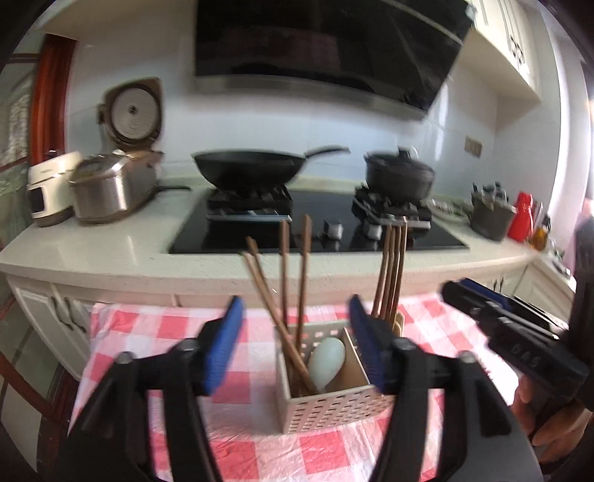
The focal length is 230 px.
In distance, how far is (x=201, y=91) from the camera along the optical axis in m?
0.663

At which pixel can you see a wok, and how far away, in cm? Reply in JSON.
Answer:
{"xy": [249, 167], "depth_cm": 46.8}

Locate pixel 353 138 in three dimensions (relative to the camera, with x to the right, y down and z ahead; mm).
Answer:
(236, -435, 857)

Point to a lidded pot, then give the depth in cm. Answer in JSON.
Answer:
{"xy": [401, 174], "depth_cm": 56.9}

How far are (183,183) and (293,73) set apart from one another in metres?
0.574

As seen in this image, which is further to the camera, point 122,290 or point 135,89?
point 135,89

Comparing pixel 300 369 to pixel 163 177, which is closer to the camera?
pixel 300 369

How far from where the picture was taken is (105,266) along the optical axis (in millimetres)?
330

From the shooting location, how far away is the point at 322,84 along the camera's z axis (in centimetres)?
63.9

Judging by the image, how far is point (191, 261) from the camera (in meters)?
0.384

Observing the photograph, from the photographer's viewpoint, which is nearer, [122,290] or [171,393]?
[171,393]

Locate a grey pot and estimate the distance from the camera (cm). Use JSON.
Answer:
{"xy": [490, 215], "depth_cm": 62.8}

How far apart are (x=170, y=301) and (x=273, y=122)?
0.709 meters

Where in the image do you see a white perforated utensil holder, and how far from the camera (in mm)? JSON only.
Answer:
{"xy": [327, 408], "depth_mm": 174}

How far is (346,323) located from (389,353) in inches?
6.09

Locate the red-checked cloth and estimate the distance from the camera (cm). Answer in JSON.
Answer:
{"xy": [149, 334], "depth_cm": 32.7}

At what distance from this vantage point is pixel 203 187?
79.9cm

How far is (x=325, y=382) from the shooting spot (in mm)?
212

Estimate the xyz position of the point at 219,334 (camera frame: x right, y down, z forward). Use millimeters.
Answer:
(-34, 40, 92)

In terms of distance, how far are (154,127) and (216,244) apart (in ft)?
1.862

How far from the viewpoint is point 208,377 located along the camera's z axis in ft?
0.229

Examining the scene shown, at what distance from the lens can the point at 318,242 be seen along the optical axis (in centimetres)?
48.9

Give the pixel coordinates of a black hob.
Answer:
(316,230)
